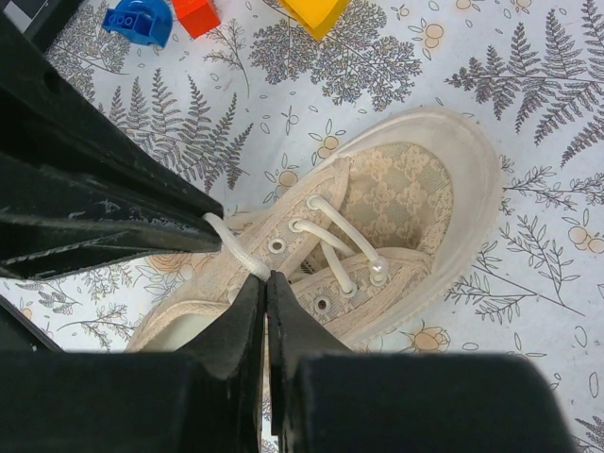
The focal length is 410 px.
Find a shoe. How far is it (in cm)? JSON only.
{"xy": [396, 200], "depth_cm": 21.8}
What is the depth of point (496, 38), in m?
0.249
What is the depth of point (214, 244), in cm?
16.5
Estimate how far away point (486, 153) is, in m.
0.196
